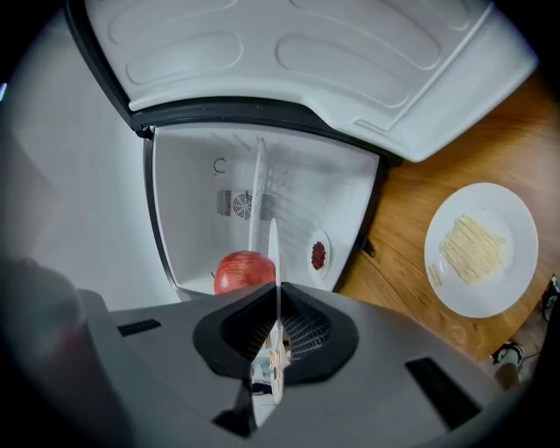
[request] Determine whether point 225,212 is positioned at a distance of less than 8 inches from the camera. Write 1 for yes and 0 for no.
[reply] 0
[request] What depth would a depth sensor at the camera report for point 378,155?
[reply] 7.7 inches
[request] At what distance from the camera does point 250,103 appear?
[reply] 4.5 inches
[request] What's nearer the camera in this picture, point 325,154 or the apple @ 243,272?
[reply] The apple @ 243,272
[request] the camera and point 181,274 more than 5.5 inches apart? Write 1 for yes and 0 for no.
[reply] 1
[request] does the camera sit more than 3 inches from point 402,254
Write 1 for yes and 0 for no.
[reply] 1
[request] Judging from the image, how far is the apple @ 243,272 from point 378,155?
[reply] 11.2 inches
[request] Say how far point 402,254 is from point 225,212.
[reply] 18.8 inches
